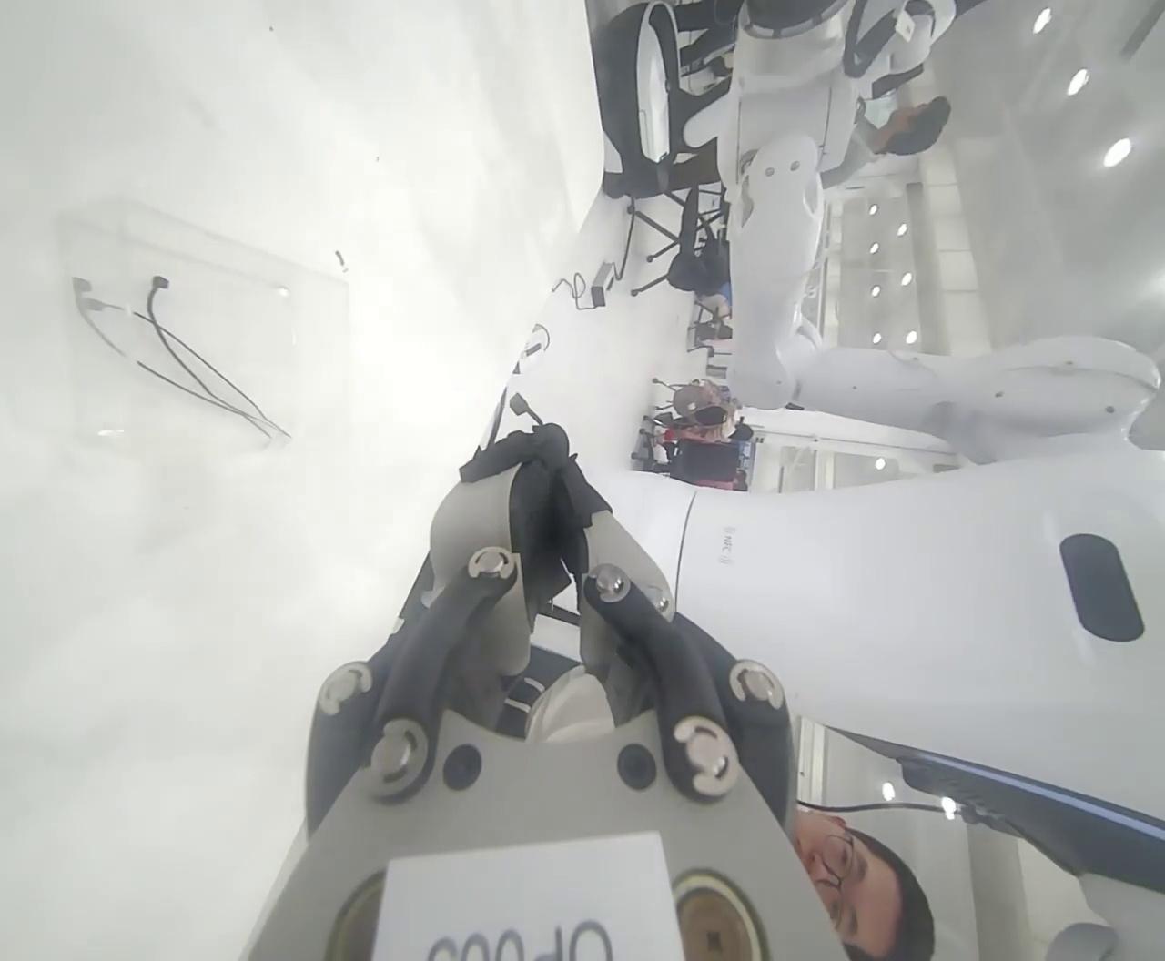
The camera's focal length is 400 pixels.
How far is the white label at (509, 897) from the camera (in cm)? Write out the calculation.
Actual size ≈ 3.3 cm
Edge pixels: (383, 897), (672, 897)
Size in pixels = 672 - 383 = 289 px
Depth = focal length · actual size / size in pixels = 400 · 3.3 / 289 = 4.6 cm
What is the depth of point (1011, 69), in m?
3.801
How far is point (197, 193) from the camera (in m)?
0.189
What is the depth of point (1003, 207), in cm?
391.1
